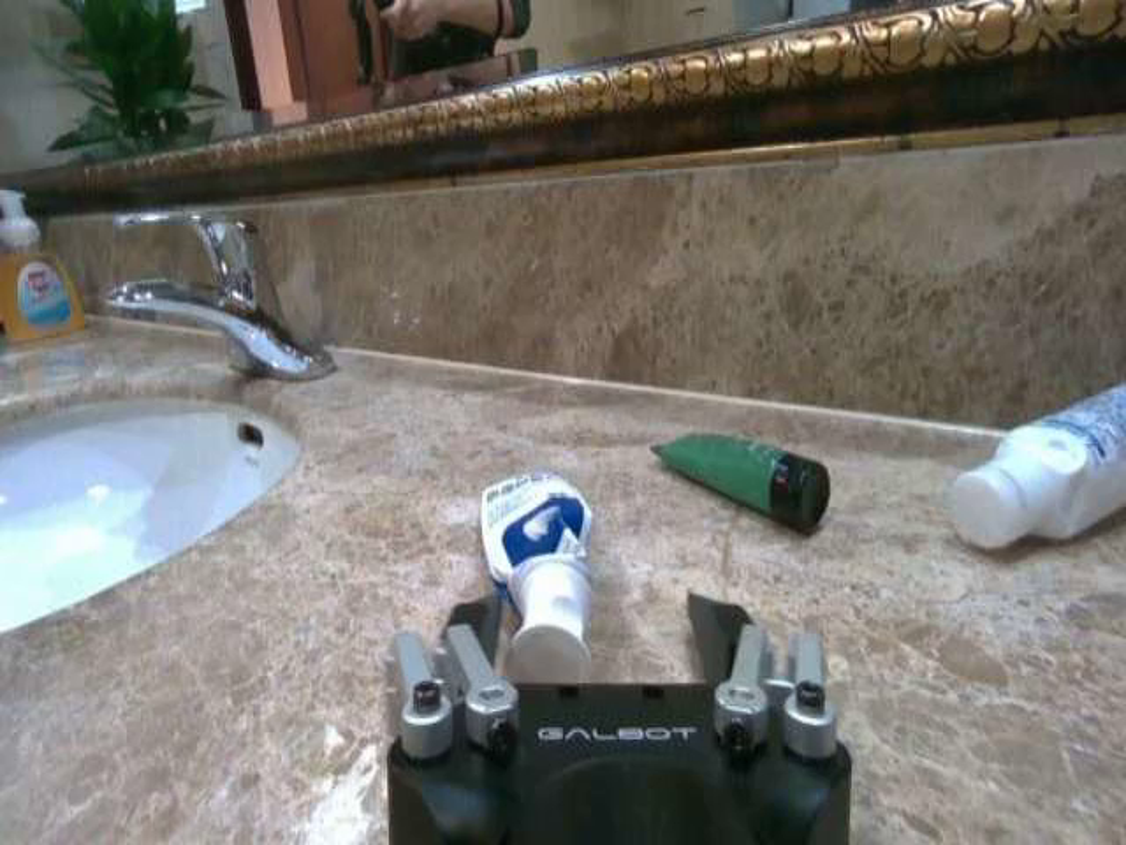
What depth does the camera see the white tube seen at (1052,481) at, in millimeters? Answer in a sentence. In this image, the depth of the white tube seen at (1052,481) is roughly 237 millimeters.
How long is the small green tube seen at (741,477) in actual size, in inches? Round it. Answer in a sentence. The estimated length of the small green tube seen at (741,477) is 4 inches.
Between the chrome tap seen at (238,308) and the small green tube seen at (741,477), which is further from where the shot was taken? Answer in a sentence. Between the small green tube seen at (741,477) and the chrome tap seen at (238,308), the object deeper in the scene is the chrome tap.
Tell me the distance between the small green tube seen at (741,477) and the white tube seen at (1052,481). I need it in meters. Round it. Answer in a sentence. Taking depth into account, the small green tube seen at (741,477) and the white tube seen at (1052,481) are 0.13 meters apart.
